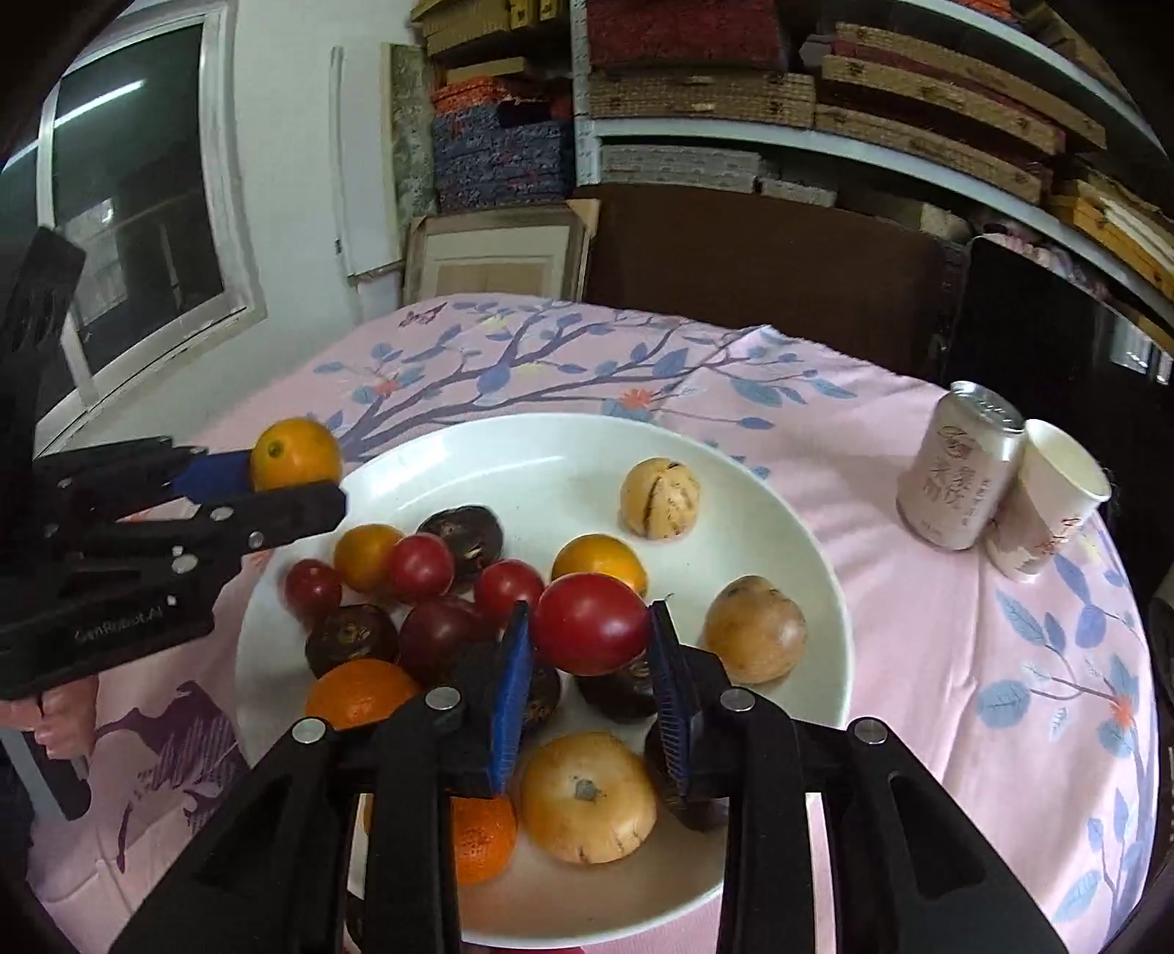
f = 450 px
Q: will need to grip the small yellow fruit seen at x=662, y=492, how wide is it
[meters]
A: 0.039 m.
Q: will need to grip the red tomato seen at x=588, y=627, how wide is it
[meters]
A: 0.030 m.
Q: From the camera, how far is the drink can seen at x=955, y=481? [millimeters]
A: 191 mm.
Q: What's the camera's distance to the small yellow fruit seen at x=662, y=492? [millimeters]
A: 210 mm.
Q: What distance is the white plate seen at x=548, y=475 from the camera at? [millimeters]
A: 258 mm.
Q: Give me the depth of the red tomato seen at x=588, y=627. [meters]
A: 0.106 m.
